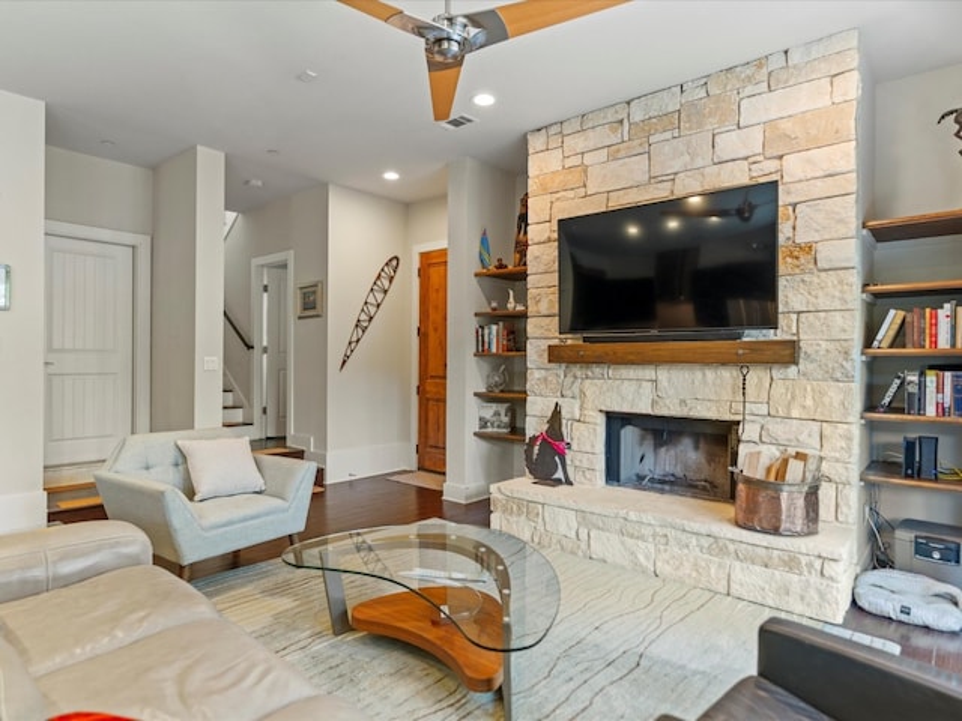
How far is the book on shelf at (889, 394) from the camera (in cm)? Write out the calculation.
Edge pixels: (903, 372), (880, 412)
Actual size ≈ 24.5 cm
Size in the image = sqrt((903 - 880)^2 + (412 - 372)^2) = 46 px
Focal length ≈ 590 px
Depth = focal length * actual size / size in the image = 590 * 24.5 / 46 = 314.2 cm
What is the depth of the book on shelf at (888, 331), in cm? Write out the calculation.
Edge pixels: (900, 309), (879, 348)
Actual size ≈ 23.1 cm
Size in the image = sqrt((900 - 879)^2 + (348 - 309)^2) = 44 px
Depth = focal length * actual size / size in the image = 590 * 23.1 / 44 = 309.8 cm
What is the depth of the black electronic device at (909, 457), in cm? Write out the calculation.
Edge pixels: (910, 436), (910, 478)
Actual size ≈ 21.4 cm
Size in the image = 478 - 436 = 42 px
Depth = focal length * actual size / size in the image = 590 * 21.4 / 42 = 300.6 cm
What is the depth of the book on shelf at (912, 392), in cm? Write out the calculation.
Edge pixels: (911, 371), (912, 414)
Actual size ≈ 22.5 cm
Size in the image = sqrt((912 - 911)^2 + (414 - 371)^2) = 43 px
Depth = focal length * actual size / size in the image = 590 * 22.5 / 43 = 308.7 cm
